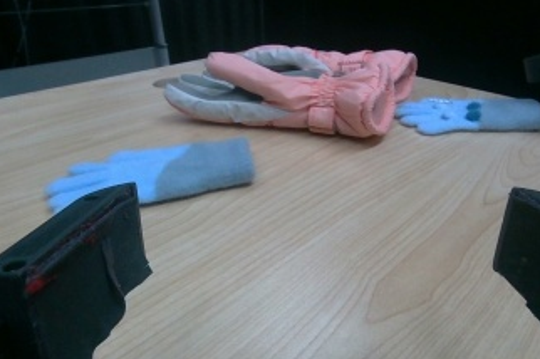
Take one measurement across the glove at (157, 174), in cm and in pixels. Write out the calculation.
Actual size ≈ 13.9 cm
Endpoints: (47, 187), (252, 163)
Size in the image = √((252 − 47)² + (187 − 163)²) = 206 px
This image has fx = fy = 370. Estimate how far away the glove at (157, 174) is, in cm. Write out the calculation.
Distance from the camera = focal length × actual size ÷ size in the image = 370 × 13.9 ÷ 206 = 25.0 cm
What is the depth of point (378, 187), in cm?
25.0
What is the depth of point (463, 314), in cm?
16.0
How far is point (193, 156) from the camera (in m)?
0.260
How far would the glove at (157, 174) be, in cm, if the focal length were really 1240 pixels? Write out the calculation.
Distance from the camera = focal length × actual size ÷ size in the image = 1240 × 13.9 ÷ 206 = 83.7 cm
